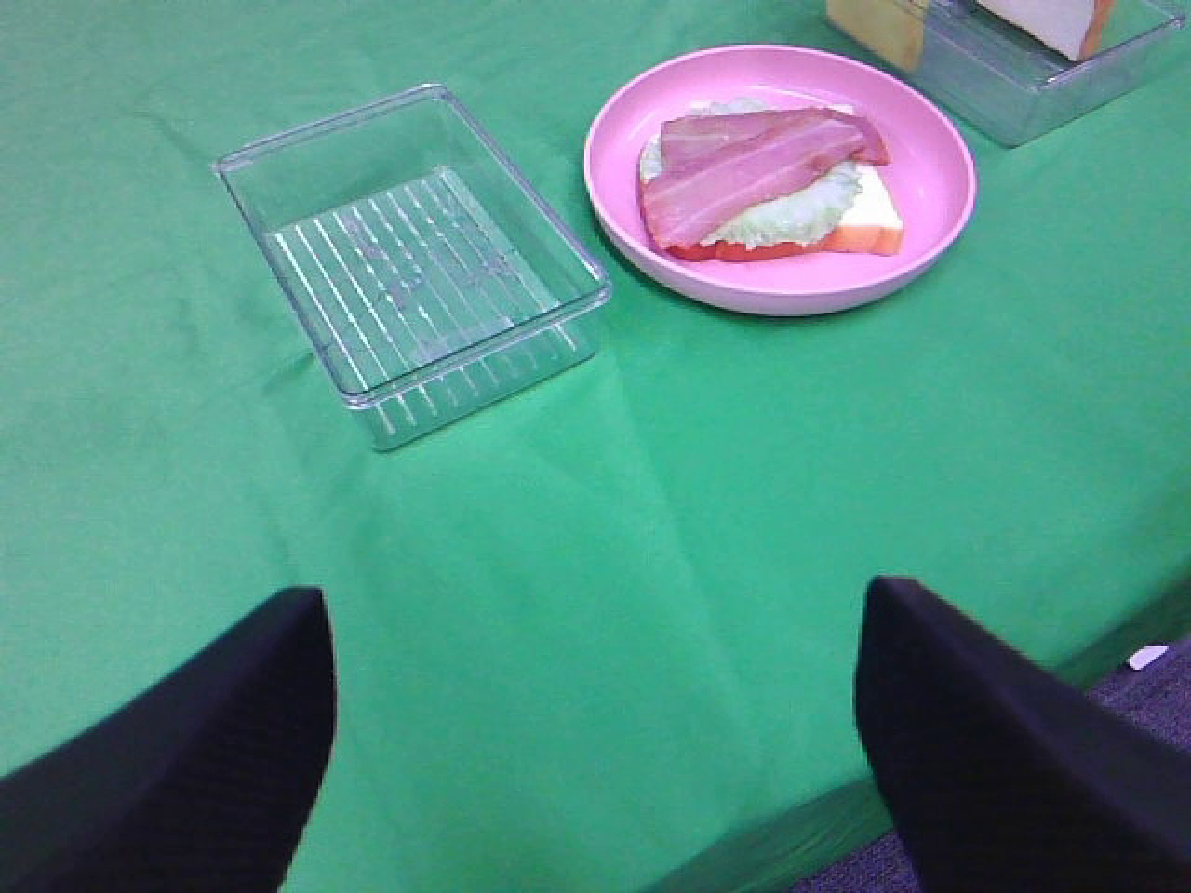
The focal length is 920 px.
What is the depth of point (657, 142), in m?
0.525
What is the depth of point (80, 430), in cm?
43.8
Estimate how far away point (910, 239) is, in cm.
49.5
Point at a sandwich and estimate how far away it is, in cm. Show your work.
Location: (747, 181)
Opposite edges: (641, 185), (879, 173)
Span in pixels = √((879 − 641)² + (185 − 173)²) = 238 px
Physical span ≈ 13.1 cm
Distance from the camera = focal length × physical span ÷ span in pixels = 920 × 13.1 ÷ 238 = 50.6 cm
